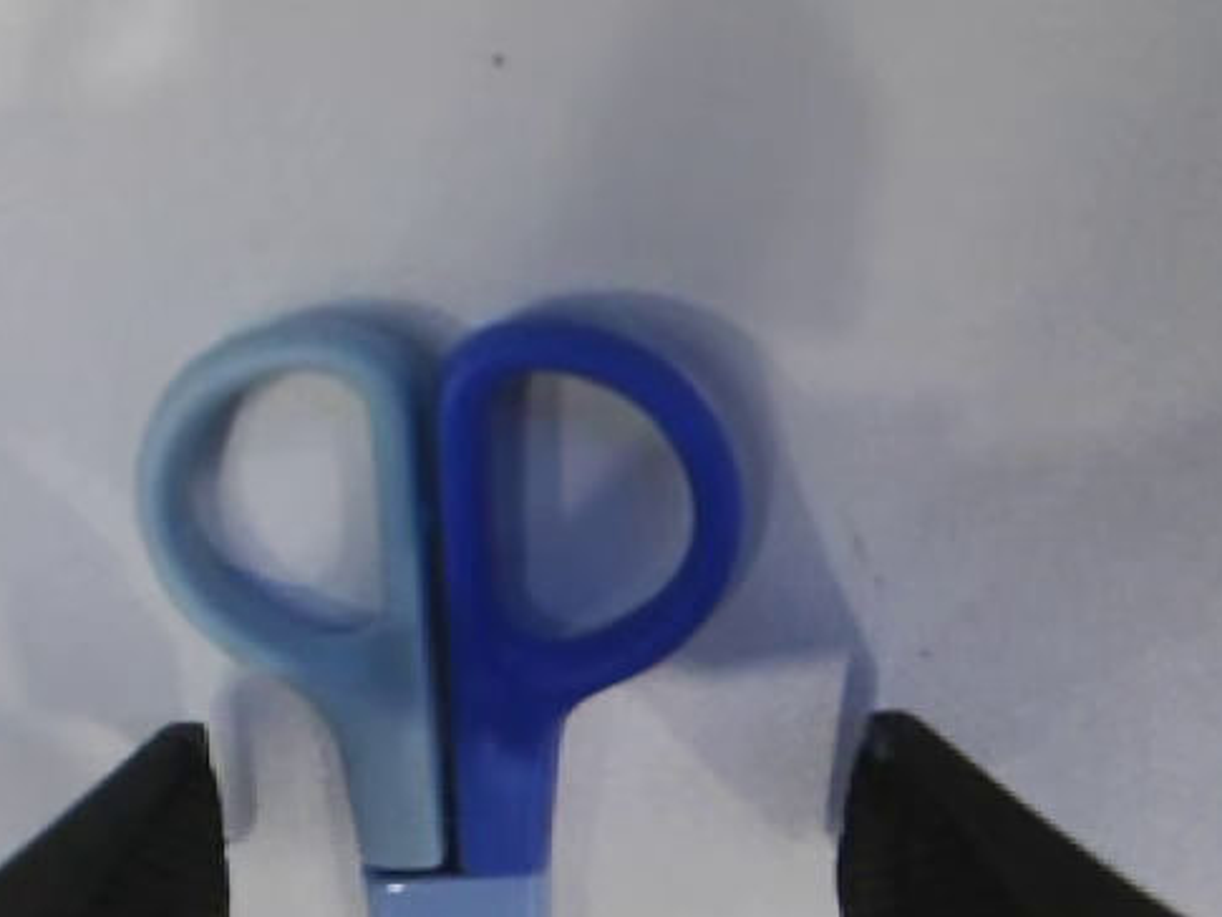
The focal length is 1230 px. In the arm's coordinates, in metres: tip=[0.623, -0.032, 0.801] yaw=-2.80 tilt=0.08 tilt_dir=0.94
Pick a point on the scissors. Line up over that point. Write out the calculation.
Scissors: at (444, 699)
Spot straight below the gripper: (525, 754)
Gap right in the picture ≈ -0.008 m
Gap up in the picture ≈ 0.010 m
Picture right, in the arm's axes = (cos(yaw), sin(yaw)) = (cos(-2.80), sin(-2.80)) = (-0.942, -0.335)
Picture up, in the arm's axes = (-sin(yaw), cos(yaw)) = (0.335, -0.942)
Move = gap right * picture right + gap up * picture up = -0.008 * (-0.942, -0.335) + 0.010 * (0.335, -0.942) = (0.011, -0.007) m
Goal = tip + move = (0.623, -0.032) + (0.011, -0.007) = (0.634, -0.039) m
Distance to move = sqrt(0.011^2 + (-0.007)^2) = 0.013 m
Lined up to begin with (within 0.02 m)? 0.013 < 0.02, so yes
